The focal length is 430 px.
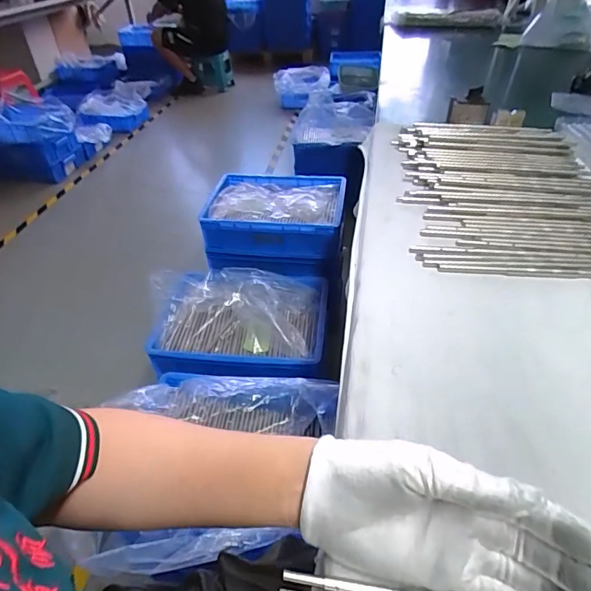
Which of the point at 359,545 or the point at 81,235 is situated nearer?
the point at 359,545

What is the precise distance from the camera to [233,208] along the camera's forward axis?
1.303m

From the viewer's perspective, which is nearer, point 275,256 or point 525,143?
point 525,143

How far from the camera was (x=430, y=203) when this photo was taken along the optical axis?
1.892 feet

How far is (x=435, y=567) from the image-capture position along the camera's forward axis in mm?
240

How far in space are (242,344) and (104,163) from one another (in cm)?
204.3

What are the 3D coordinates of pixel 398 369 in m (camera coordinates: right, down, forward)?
(0.089, 0.063, 0.375)

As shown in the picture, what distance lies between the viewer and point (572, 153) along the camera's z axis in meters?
0.623

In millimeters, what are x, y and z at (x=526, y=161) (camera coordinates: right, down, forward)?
(327, -190, 617)

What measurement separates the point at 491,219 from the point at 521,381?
241 millimetres

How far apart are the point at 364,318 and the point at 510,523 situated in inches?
8.48

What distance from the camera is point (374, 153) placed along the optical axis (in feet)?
2.448

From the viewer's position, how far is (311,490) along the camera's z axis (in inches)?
10.17

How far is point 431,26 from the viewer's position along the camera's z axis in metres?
1.391

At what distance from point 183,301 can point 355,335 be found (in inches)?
28.92

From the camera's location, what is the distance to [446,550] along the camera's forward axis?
239 mm

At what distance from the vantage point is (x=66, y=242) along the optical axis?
2158 mm

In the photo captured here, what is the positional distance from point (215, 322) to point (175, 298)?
11.2cm

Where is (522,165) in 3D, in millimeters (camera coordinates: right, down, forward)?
(319, -182, 611)

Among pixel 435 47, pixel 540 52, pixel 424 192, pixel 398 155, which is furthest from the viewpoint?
pixel 435 47

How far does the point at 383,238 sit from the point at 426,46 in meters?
1.288

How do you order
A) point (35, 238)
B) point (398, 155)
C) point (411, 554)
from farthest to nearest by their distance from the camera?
point (35, 238) → point (398, 155) → point (411, 554)

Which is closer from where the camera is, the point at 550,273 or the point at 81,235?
the point at 550,273
